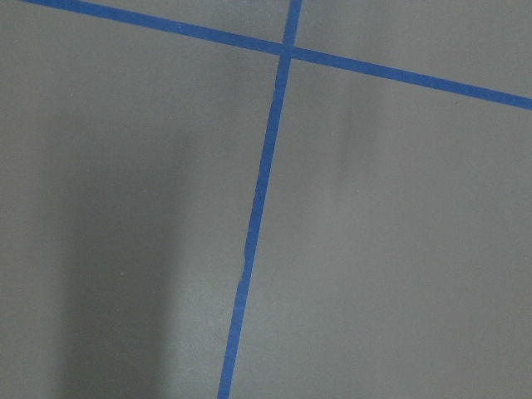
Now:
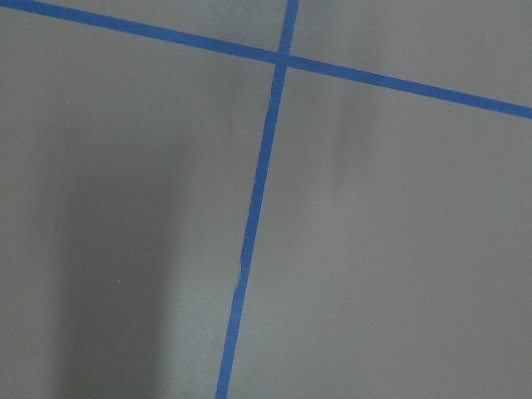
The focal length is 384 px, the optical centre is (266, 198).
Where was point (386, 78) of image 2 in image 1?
[391, 70]
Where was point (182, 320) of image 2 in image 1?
[186, 313]
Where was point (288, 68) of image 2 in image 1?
[292, 60]
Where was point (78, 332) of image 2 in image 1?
[82, 325]
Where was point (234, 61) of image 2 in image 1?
[238, 53]
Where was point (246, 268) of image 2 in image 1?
[250, 262]
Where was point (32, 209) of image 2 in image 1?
[36, 201]
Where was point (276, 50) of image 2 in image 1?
[280, 41]
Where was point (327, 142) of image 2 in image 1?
[332, 135]
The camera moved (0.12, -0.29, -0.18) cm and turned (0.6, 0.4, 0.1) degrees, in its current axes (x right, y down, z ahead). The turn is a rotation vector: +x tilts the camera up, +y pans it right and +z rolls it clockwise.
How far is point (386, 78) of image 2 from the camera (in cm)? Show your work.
In image 1: (391, 70)
Lens distortion: small
Corrected for the turn = (391, 70) rotated by (-0.6, -0.4, -0.1) degrees = (387, 75)
Shift in y = 75 - 78 = -3 px, too small to triangulate
Estimated depth ≈ 34.9 cm
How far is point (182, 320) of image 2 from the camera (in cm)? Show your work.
In image 1: (186, 313)
Lens distortion: small
Corrected for the turn = (186, 313) rotated by (-0.6, -0.4, -0.1) degrees = (183, 318)
Shift in y = 318 - 320 = -2 px, too small to triangulate
Estimated depth ≈ 33.9 cm
